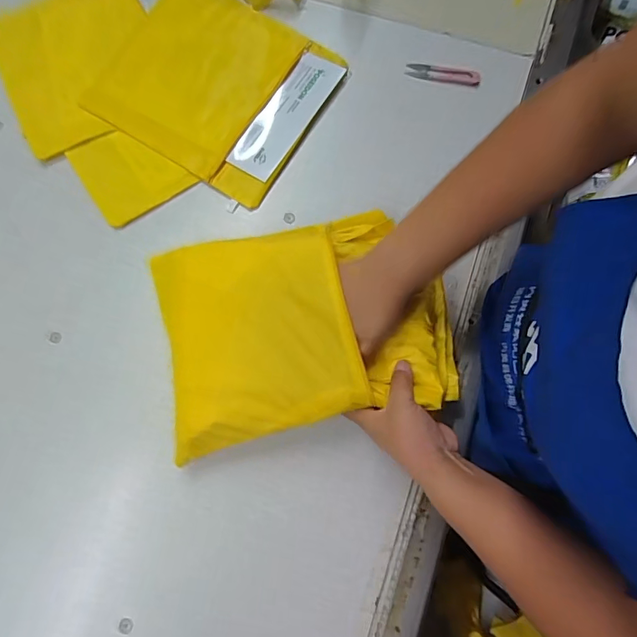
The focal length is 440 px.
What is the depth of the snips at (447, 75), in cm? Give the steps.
Edge pixels: (405, 69), (480, 80)
Real span ≈ 10.9 cm
Apparent span = sqrt((480 - 405)^2 + (80 - 69)^2) = 76 px
Depth = focal length * real span / apparent span = 440 * 10.9 / 76 = 63.1 cm
